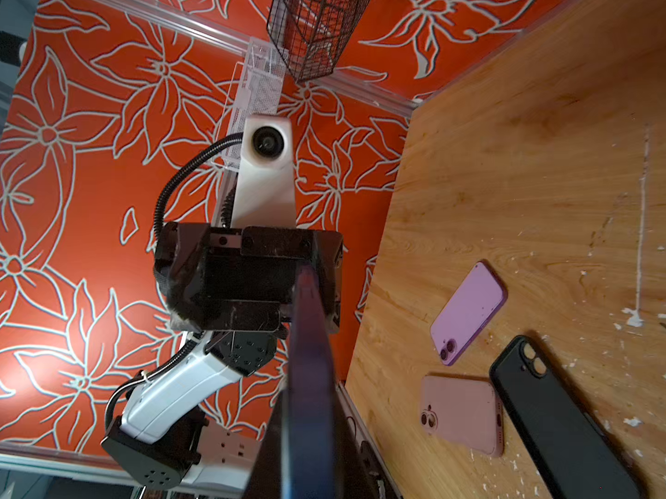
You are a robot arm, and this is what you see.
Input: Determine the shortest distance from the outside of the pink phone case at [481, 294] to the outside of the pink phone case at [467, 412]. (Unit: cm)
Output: 1.7
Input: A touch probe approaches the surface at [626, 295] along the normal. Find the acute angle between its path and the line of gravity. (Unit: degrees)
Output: 0
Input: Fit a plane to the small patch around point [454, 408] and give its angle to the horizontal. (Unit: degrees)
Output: 1
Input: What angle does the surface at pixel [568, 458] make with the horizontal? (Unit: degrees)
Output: 3
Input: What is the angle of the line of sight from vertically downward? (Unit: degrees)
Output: 75
